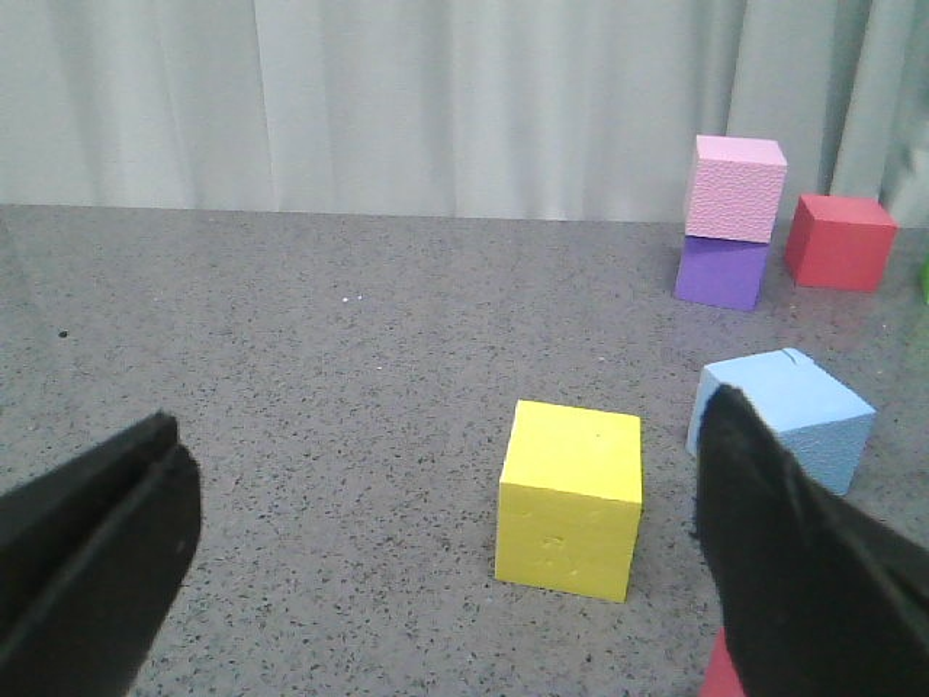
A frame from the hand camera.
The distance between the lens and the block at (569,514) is 30.6 centimetres.
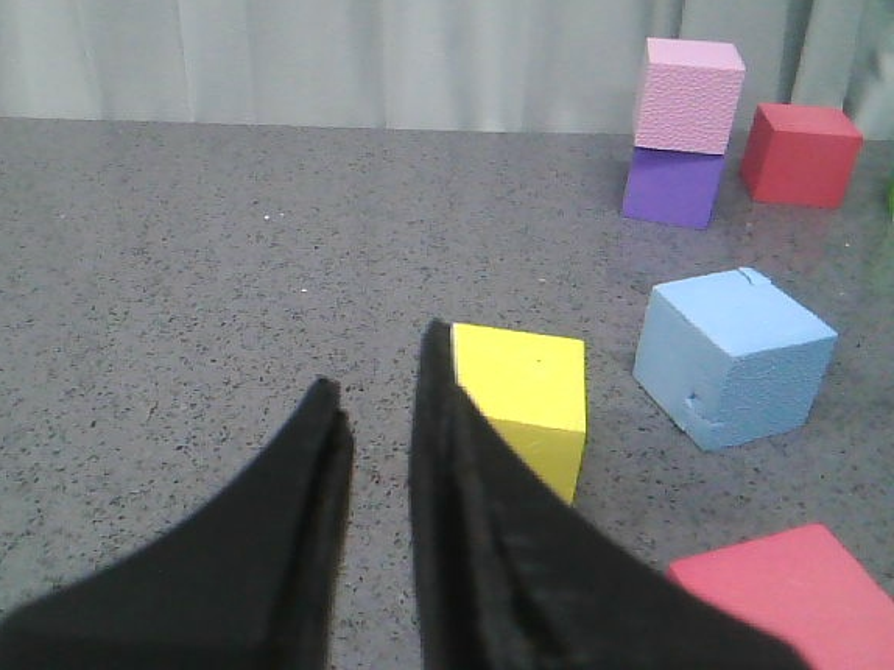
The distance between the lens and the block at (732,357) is 34.0 centimetres.
